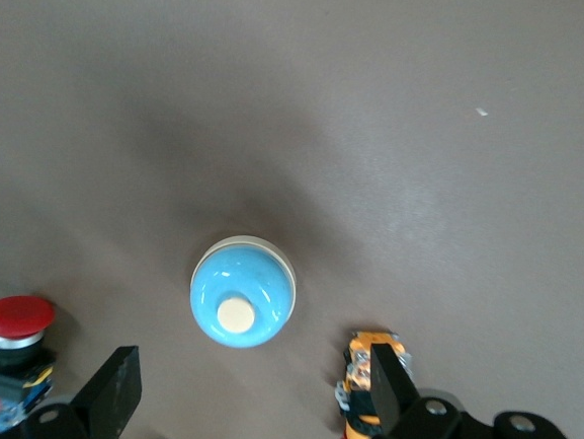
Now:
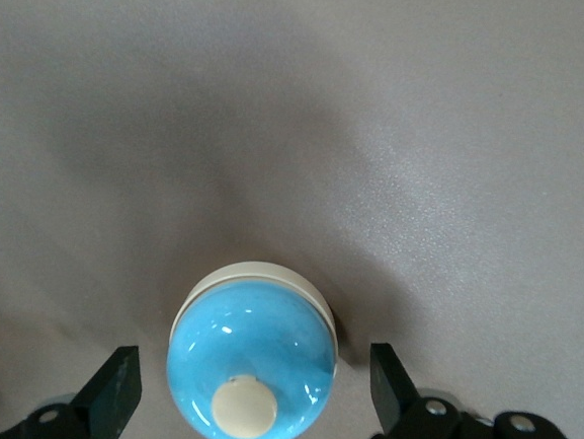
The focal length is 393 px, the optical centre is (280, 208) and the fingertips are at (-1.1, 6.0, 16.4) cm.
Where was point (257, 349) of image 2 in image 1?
[243, 283]
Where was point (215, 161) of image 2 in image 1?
[224, 164]
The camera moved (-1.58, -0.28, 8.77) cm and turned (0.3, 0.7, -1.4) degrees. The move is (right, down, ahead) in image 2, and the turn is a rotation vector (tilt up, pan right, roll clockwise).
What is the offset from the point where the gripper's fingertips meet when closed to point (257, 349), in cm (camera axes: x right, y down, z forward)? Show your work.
Same point in image 1: (243, 283)
Lens distortion: small
With the camera's turn undone = (243, 283) rotated by (-0.3, -0.7, 1.4) degrees = (236, 284)
Shift in y = 284 - 349 = -65 px
Pixels from centre = 284 - 208 = 76 px
Depth = (focal length × move down - pixels from centre × move ahead) / shift = (393 × (-0.28) - 76 × 8.77) / (-65) = (-110.04 - 666.52) / (-65) = -776.56 / (-65) = 11.9 cm
Right of the camera = (x - centre x) × depth / focal length = (257 - 280) × 11.9 / 393 = -0.7 cm
Down from the camera = (y - centre y) × depth / focal length = (349 - 208) × 11.9 / 393 = 4.3 cm
From the fingertips = (right, down, depth) - fingertips = (-0.7, 4.3, 11.9) - (-1.1, 6.0, 16.4) = (0.4, -1.7, -4.5) cm
Between the fingers? no
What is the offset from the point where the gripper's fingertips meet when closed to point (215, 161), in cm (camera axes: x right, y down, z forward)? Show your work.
Same point in image 1: (224, 164)
Lens distortion: small
With the camera's turn undone = (224, 164) rotated by (-0.3, -0.7, 1.4) degrees = (220, 165)
Shift in x = 220 - 215 = 5 px, too small to triangulate
Depth by eye ≈ 14.5 cm
Right of the camera = (x - centre x) × depth / focal length = (215 - 280) × 14.5 / 393 = -2.4 cm
Down from the camera = (y - centre y) × depth / focal length = (161 - 208) × 14.5 / 393 = -1.7 cm
From the fingertips = (right, down, depth) - fingertips = (-2.4, -1.7, 14.5) - (-1.1, 6.0, 16.4) = (-1.3, -7.7, -1.9) cm
Between the fingers? no
